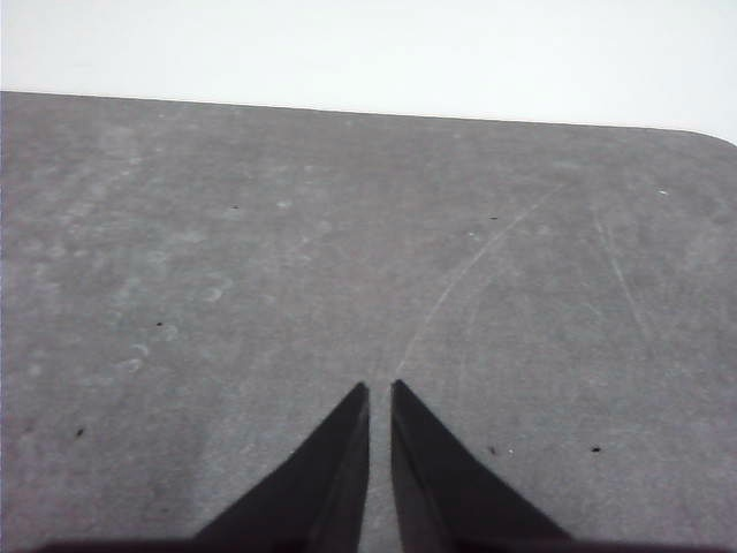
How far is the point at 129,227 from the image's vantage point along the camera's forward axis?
0.407m

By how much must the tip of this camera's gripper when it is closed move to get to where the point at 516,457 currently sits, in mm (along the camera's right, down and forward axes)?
(67, 60, 132)

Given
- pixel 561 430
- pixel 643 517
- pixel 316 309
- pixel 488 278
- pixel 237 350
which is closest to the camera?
pixel 643 517

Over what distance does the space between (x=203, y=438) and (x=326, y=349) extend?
8.6 centimetres

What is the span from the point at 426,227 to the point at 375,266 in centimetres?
7.9

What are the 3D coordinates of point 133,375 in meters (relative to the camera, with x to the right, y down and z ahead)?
(-0.131, 0.054, 0.279)

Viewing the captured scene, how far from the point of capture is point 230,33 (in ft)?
2.085

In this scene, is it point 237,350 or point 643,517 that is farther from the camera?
point 237,350

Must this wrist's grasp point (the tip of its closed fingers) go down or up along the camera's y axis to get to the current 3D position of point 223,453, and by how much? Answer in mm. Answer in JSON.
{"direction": "down", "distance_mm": 54}

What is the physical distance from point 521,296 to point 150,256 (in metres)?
0.267

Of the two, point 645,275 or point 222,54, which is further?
point 222,54

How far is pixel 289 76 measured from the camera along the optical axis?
2.180ft

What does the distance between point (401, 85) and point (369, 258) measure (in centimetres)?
36.3

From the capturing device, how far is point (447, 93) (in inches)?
26.72

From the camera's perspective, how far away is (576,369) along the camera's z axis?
1.017 ft

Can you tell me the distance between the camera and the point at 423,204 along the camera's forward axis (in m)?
0.480

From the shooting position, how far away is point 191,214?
431mm

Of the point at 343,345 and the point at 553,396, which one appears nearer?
the point at 553,396

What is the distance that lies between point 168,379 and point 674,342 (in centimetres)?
31.0

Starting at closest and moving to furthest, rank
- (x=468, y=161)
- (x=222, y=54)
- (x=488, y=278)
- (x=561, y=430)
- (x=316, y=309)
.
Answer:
(x=561, y=430), (x=316, y=309), (x=488, y=278), (x=468, y=161), (x=222, y=54)

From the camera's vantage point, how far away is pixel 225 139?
57.9 centimetres

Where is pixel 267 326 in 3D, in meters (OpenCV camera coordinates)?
(-0.068, 0.032, 0.321)

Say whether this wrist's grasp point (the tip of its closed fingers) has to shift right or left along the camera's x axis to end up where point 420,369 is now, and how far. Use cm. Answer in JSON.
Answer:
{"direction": "right", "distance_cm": 2.4}

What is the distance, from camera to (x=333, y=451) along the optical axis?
0.089m

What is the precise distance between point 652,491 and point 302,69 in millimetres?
595

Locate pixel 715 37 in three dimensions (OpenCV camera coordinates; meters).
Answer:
(0.417, -0.294, 0.640)

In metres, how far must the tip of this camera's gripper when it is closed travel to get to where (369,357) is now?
0.183
